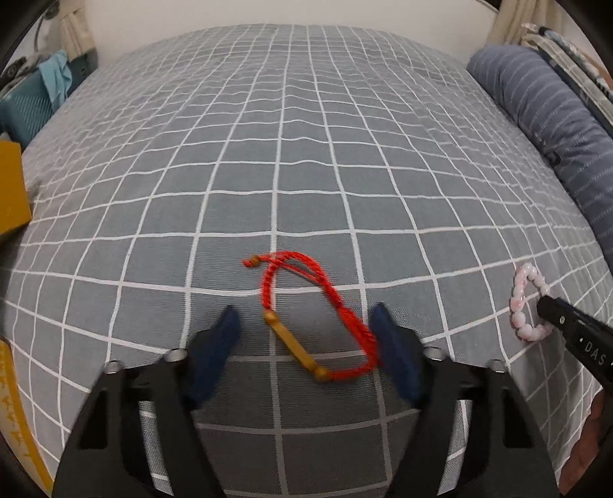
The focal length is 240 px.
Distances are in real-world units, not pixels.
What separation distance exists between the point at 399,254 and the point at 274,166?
0.370ft

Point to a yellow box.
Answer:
(11,188)

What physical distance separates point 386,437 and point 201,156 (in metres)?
0.235

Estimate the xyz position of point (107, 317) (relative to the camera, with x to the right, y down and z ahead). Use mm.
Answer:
(-116, 39, 98)

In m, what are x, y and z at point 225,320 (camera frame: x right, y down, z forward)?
(-0.034, 0.029, 0.095)

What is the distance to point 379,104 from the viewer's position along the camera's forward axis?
28.1 cm

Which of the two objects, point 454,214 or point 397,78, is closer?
point 454,214

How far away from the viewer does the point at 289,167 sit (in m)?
0.177

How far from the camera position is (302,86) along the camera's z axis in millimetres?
287

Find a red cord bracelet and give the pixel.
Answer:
(306, 306)

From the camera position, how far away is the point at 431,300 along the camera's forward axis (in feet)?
0.402

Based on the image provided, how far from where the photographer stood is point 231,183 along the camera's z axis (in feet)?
0.532

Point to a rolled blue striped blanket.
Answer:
(552, 126)

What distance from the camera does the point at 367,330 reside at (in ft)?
0.359

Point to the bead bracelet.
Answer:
(527, 303)

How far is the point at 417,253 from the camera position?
0.462ft

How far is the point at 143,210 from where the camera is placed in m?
0.143

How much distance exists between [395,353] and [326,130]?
21.2cm

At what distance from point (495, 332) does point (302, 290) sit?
13.1cm

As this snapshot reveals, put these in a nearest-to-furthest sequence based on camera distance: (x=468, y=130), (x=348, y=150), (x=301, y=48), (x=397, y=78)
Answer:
1. (x=348, y=150)
2. (x=468, y=130)
3. (x=397, y=78)
4. (x=301, y=48)

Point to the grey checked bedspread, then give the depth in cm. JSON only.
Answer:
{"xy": [290, 160], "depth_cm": 18.2}

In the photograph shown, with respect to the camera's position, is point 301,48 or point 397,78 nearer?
point 397,78
